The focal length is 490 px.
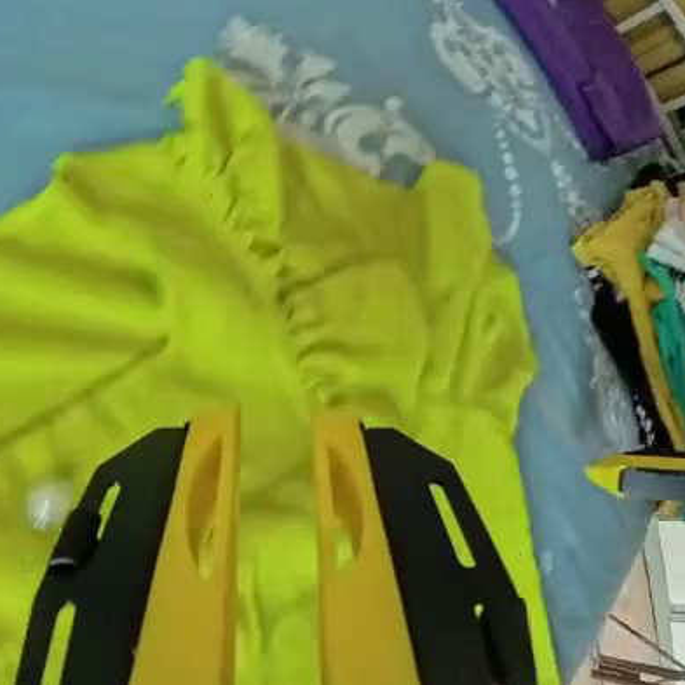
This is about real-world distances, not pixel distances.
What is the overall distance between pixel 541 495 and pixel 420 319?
237mm

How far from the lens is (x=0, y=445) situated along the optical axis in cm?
18.2

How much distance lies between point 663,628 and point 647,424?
2353 mm

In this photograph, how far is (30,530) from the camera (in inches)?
7.06

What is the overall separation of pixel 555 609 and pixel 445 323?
12.61 inches

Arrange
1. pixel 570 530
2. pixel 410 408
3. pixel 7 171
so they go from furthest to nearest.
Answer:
pixel 570 530
pixel 410 408
pixel 7 171

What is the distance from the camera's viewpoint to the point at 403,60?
0.479 m

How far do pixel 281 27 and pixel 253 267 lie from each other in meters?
0.255

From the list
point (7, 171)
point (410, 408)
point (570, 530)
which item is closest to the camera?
point (7, 171)

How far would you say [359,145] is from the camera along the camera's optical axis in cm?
40.2

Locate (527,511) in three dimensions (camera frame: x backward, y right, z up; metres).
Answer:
(-0.431, 0.179, -0.153)

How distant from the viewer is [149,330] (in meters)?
0.239

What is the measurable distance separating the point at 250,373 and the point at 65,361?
0.102 metres

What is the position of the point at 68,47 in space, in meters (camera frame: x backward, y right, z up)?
(-0.256, -0.165, 0.198)

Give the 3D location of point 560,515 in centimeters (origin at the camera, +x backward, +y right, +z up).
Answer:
(-46.2, 23.1, -16.9)

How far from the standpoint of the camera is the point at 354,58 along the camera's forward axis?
0.431 m

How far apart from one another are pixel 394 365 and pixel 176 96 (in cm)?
22.6

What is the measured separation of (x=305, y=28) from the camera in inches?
15.88

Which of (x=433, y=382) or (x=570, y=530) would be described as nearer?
(x=433, y=382)

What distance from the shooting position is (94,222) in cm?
23.6

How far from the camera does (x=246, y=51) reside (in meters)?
0.355

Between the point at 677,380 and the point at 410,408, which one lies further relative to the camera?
the point at 677,380

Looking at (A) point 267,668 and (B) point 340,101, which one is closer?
(A) point 267,668
